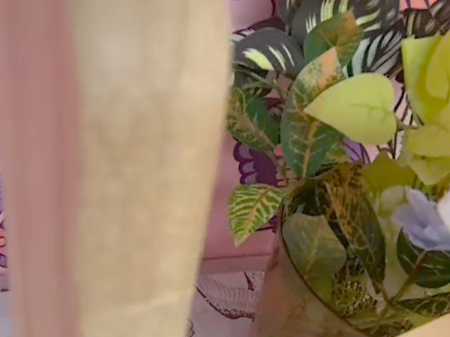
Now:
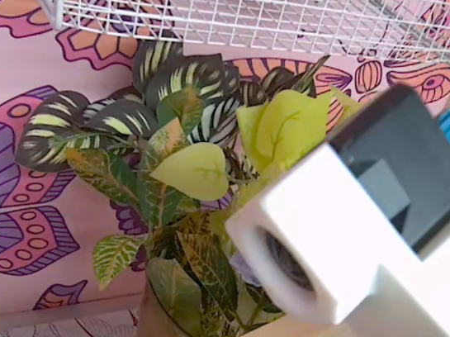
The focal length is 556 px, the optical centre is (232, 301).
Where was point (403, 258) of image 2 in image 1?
moved
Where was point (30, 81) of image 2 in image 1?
hidden
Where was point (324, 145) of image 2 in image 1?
moved
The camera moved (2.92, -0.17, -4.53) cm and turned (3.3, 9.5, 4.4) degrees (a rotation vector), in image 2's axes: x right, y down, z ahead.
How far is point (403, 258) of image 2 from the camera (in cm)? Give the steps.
In image 1: it moved, so can't triangulate
Depth ≈ 10.6 cm
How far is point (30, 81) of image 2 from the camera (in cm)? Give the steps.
In image 1: hidden, so can't triangulate
Depth ≈ 42.6 cm
